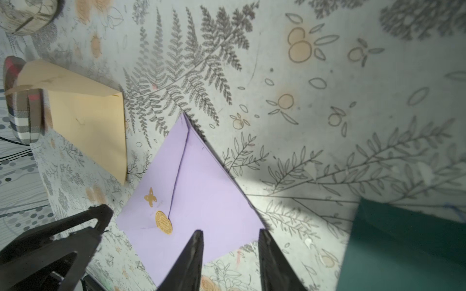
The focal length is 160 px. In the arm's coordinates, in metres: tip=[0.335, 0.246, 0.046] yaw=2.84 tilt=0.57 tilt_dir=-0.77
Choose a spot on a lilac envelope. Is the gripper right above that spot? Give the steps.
Lilac envelope: pixel (203, 202)
Spot straight below the gripper: (252, 210)
Gap right in the picture ≈ -0.048 m
Gap up in the picture ≈ -0.009 m, after correcting for the viewing angle (in raw pixels, the point is above the landing spot)
Picture right, in the arm's axes = (cos(yaw), sin(yaw)) = (cos(2.84), sin(2.84)) = (-0.955, 0.297)
Picture up, in the arm's axes = (-sin(yaw), cos(yaw)) = (-0.297, -0.955)
Move = gap right × picture right + gap up × picture up = -0.048 × (-0.955, 0.297) + (-0.009) × (-0.297, -0.955) = (0.049, -0.006) m
Goal = tip + move = (0.335, 0.246) + (0.049, -0.006) = (0.384, 0.240) m
Distance to move = √(0.049² + (-0.006)²) = 0.049 m
Lined up (within 0.02 m)? 0.049 ≥ 0.02, so no
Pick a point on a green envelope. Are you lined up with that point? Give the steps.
Green envelope: pixel (406, 249)
Spot straight below the gripper: (252, 210)
Gap right in the picture ≈ 0.081 m
Gap up in the picture ≈ 0.008 m, after correcting for the viewing angle (in raw pixels, the point is below the landing spot)
Picture right, in the arm's axes = (cos(yaw), sin(yaw)) = (cos(2.84), sin(2.84)) = (-0.955, 0.297)
Picture up, in the arm's axes = (-sin(yaw), cos(yaw)) = (-0.297, -0.955)
Move = gap right × picture right + gap up × picture up = 0.081 × (-0.955, 0.297) + 0.008 × (-0.297, -0.955) = (-0.080, 0.016) m
Goal = tip + move = (0.335, 0.246) + (-0.080, 0.016) = (0.255, 0.262) m
Distance to move = √((-0.080)² + 0.016²) = 0.082 m
Lined up (within 0.02 m)? 0.082 ≥ 0.02, so no
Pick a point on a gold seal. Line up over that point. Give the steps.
Gold seal: pixel (164, 223)
Spot straight below the gripper: (252, 210)
Gap right in the picture ≈ -0.108 m
Gap up in the picture ≈ -0.053 m
Picture right, in the arm's axes = (cos(yaw), sin(yaw)) = (cos(2.84), sin(2.84)) = (-0.955, 0.297)
Picture up, in the arm's axes = (-sin(yaw), cos(yaw)) = (-0.297, -0.955)
Move = gap right × picture right + gap up × picture up = -0.108 × (-0.955, 0.297) + (-0.053) × (-0.297, -0.955) = (0.119, 0.019) m
Goal = tip + move = (0.335, 0.246) + (0.119, 0.019) = (0.454, 0.265) m
Distance to move = √(0.119² + 0.019²) = 0.121 m
Lined up before moving (within 0.02 m)? 0.121 ≥ 0.02, so no
